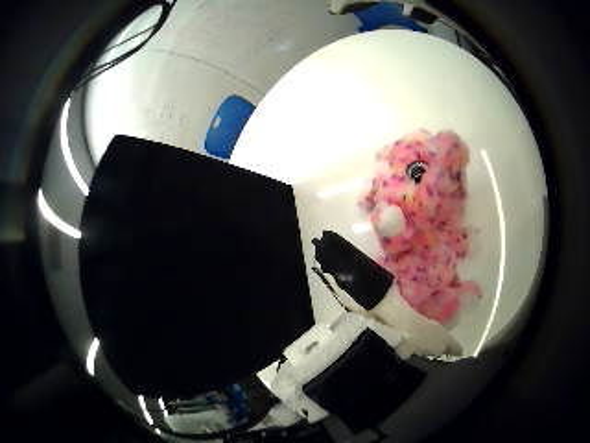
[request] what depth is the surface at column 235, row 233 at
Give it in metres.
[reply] 0.149m
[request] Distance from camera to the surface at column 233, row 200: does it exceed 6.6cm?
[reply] yep
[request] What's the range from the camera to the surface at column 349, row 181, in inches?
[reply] 7.2in
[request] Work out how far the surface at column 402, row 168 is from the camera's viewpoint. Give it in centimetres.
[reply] 7.7cm
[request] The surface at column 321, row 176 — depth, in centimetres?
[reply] 21.6cm
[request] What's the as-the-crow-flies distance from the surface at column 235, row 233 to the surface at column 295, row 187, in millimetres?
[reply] 145mm
